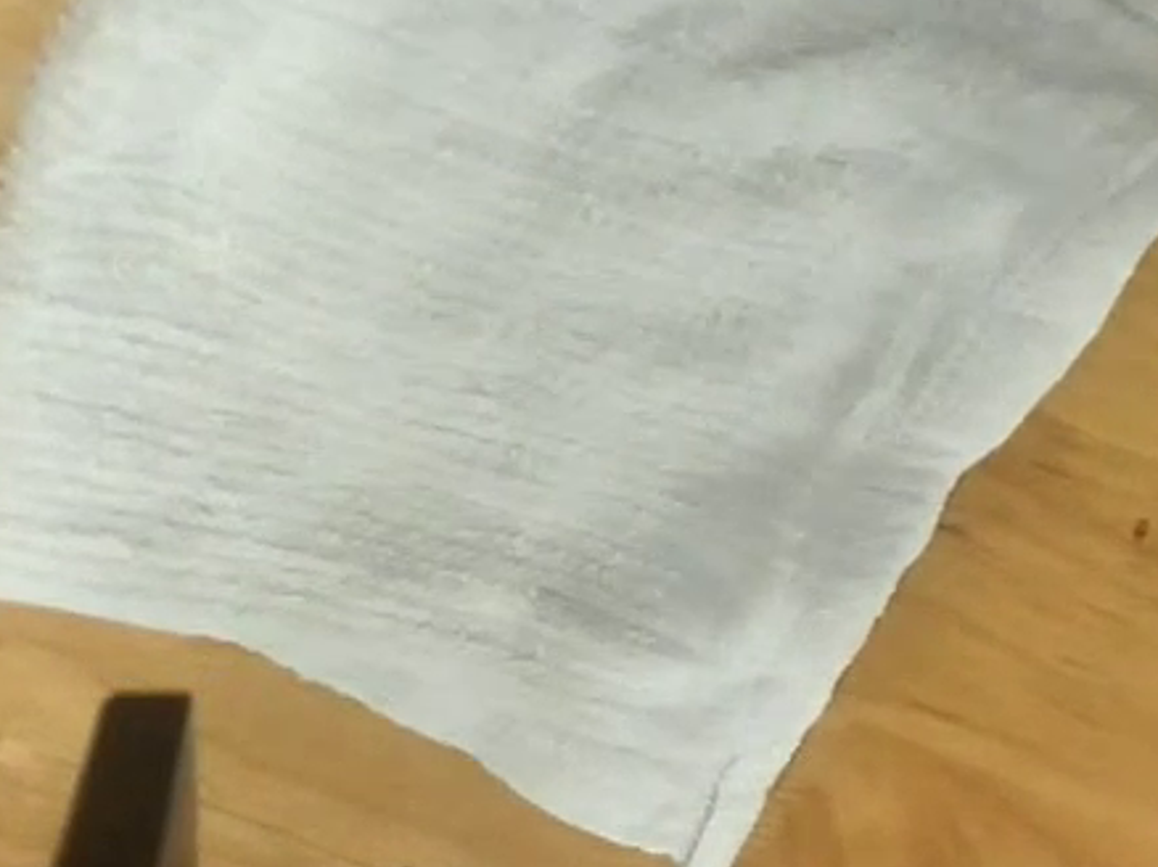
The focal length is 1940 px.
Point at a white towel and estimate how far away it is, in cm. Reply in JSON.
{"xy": [559, 199], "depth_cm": 36.7}
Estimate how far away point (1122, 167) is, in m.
0.342
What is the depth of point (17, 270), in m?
0.354
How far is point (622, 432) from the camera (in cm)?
38.5
